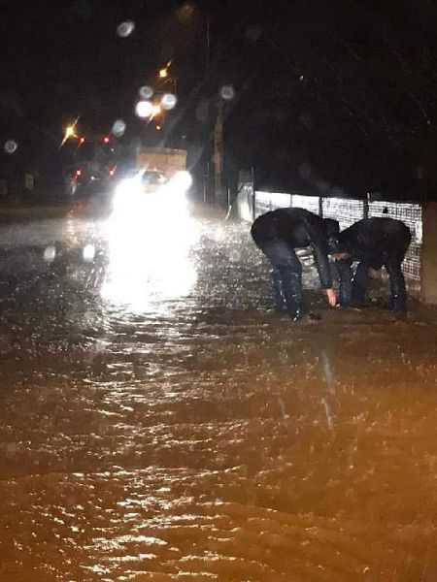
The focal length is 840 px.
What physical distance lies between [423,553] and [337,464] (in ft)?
3.76

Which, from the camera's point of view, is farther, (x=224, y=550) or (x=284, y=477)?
(x=284, y=477)

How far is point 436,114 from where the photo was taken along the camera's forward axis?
59.2 feet

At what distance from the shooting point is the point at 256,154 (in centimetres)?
3538

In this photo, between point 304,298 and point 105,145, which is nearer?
point 304,298

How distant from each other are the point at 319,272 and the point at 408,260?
3.31m

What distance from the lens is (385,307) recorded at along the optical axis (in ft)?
34.0

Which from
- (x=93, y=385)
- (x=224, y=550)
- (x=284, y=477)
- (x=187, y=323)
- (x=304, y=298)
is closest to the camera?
(x=224, y=550)

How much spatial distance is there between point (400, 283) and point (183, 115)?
1887 inches

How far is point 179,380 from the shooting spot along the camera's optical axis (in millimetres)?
6906

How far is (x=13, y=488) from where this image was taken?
4641 mm

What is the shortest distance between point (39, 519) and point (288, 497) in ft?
4.30

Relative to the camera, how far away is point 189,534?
407cm

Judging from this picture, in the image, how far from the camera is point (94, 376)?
706 centimetres

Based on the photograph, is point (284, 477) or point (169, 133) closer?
point (284, 477)

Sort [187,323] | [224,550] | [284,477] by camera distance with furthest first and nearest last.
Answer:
[187,323]
[284,477]
[224,550]

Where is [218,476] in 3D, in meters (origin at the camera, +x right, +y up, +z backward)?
(0.00, -1.07, -4.80)

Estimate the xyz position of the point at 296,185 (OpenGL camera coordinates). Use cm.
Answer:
(280, 378, -2995)

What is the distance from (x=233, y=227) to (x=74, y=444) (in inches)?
776

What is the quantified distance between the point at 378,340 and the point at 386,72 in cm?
1142

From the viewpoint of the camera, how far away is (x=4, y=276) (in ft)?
45.0

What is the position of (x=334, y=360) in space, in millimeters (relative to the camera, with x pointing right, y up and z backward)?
(1056, -632, -7605)

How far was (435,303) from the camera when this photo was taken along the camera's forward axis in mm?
10820
